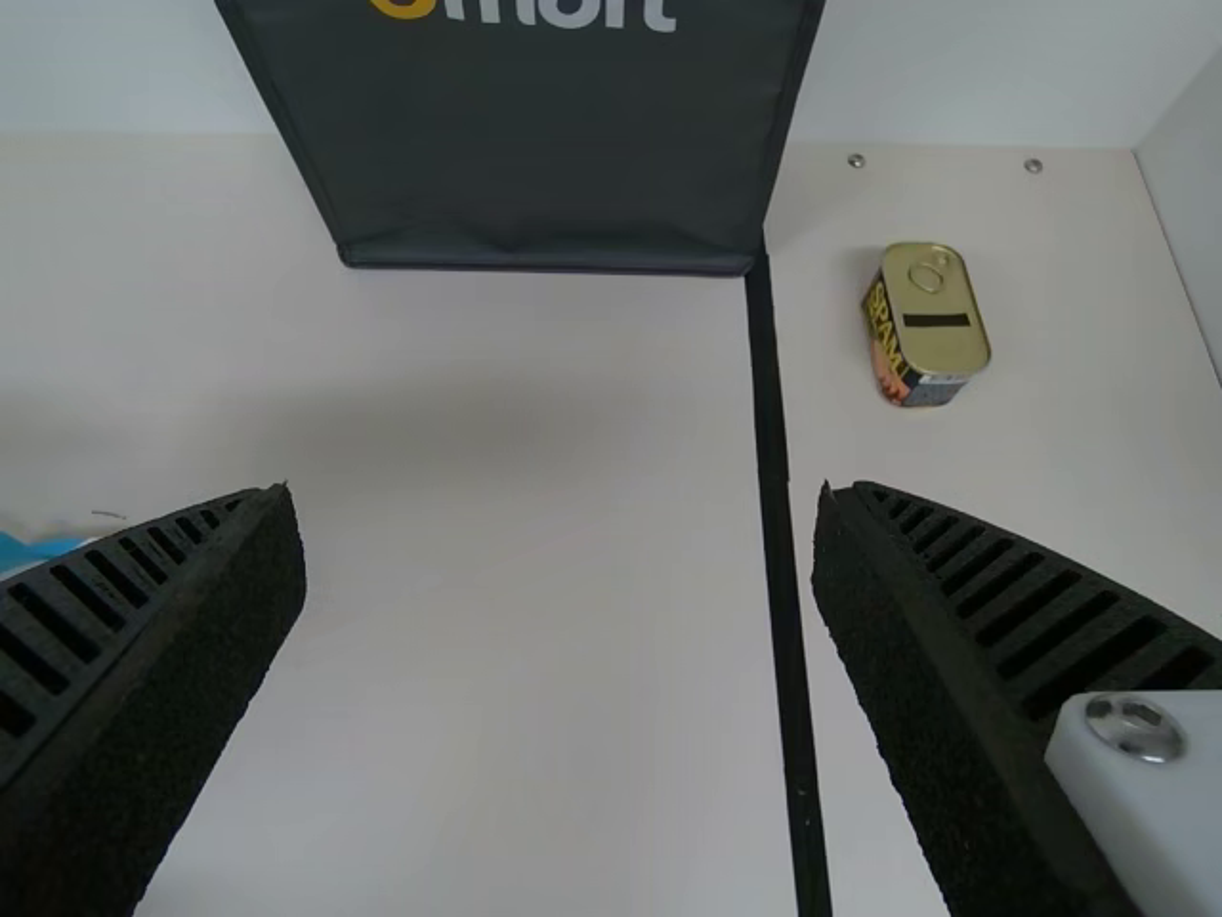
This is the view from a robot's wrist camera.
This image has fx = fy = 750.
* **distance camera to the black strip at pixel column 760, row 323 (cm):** 51
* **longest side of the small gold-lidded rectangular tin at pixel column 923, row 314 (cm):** 11
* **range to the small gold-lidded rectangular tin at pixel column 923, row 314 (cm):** 47
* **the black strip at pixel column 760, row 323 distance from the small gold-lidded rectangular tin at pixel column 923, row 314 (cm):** 10
